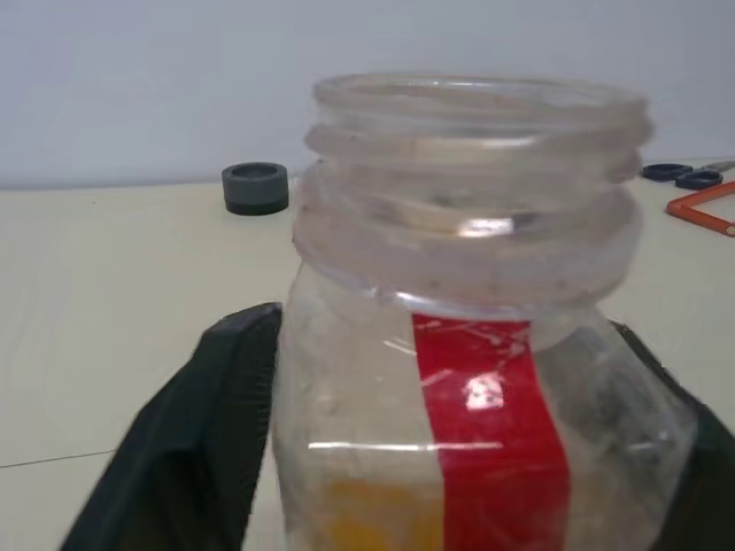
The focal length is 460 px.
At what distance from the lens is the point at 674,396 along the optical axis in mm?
71

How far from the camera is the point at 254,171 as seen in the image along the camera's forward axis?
45.2 centimetres

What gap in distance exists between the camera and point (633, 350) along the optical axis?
0.077 m

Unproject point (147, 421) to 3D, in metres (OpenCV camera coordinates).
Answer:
(-0.030, 0.020, 0.062)

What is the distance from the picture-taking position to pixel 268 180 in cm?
42.3

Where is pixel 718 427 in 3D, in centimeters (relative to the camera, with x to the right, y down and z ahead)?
(5.1, 2.2, 6.7)

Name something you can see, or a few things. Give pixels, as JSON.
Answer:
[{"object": "bottle", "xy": [458, 346]}]

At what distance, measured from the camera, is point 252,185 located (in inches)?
16.75

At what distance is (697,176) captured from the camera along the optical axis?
524 millimetres

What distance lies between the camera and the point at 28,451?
0.200 meters

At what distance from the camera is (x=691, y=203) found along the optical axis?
0.463 meters
